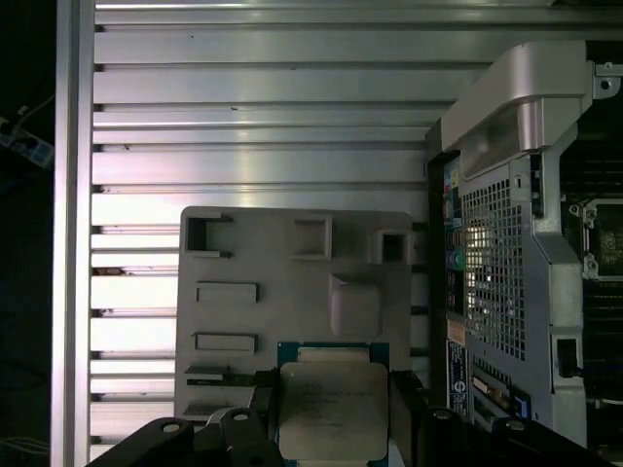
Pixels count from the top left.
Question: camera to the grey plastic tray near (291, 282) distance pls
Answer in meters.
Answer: Approximately 0.359 meters.

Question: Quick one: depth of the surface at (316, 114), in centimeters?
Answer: Approximately 37.1 centimeters.

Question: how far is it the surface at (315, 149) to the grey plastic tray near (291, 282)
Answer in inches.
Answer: Approximately 5.1 inches.

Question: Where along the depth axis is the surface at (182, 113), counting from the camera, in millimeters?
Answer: Approximately 370 millimeters.

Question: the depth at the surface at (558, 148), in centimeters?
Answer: Approximately 21.5 centimeters.

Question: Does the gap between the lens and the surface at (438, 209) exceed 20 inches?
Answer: No.

